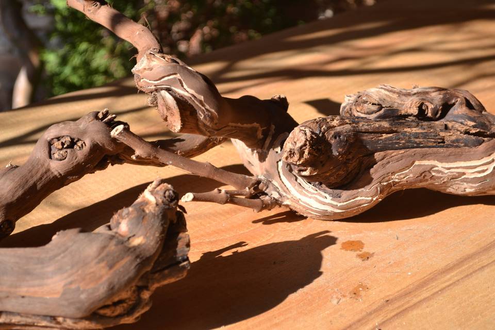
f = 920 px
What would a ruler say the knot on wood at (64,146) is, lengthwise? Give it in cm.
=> 2.1 centimeters.
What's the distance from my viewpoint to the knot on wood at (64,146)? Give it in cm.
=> 56.6 centimeters.
